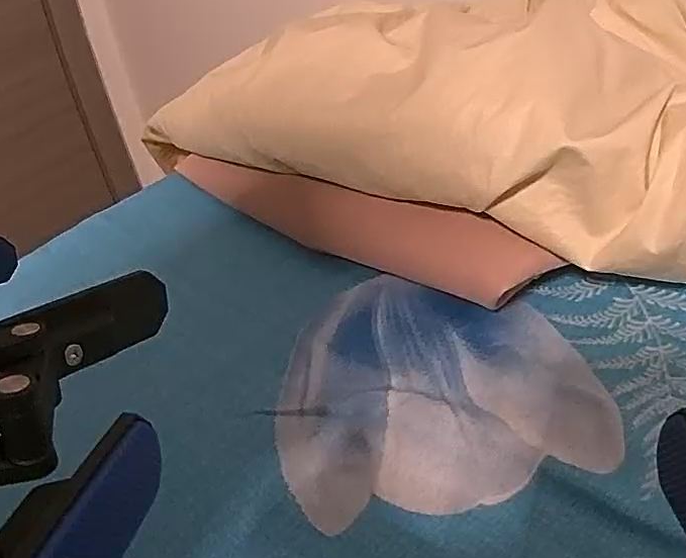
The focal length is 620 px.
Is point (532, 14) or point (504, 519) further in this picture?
point (532, 14)

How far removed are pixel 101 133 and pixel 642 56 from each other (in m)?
1.235

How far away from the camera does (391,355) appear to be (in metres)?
0.247

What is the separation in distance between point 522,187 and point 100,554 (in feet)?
0.627

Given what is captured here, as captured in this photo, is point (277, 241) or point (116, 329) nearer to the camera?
point (116, 329)

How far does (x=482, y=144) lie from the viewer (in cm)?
22.7

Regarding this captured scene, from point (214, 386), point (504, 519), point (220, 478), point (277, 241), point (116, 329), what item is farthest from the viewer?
point (277, 241)

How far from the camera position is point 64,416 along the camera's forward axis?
265mm

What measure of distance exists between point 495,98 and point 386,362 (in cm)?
11.2

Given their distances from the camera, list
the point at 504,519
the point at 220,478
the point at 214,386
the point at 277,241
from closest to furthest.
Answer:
the point at 504,519 < the point at 220,478 < the point at 214,386 < the point at 277,241

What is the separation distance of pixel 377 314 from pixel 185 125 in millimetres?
216

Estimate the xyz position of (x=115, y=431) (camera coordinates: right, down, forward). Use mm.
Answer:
(-41, 27, 105)

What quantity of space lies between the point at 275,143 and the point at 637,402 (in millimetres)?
214

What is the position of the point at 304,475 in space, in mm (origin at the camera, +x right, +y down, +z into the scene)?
(-14, 69, 210)

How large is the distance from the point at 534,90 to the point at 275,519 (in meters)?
0.184

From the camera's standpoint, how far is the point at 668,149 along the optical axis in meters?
0.202

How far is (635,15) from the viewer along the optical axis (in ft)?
1.021

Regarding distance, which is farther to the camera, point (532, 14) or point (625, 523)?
point (532, 14)

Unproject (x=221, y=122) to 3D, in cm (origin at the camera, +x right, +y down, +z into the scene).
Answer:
(-7.3, -9.1, 35.5)

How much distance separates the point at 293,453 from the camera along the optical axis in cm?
21.9

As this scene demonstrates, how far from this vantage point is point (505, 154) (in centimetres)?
22.2

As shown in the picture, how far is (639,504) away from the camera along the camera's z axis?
0.165 meters

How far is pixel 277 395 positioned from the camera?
244 millimetres
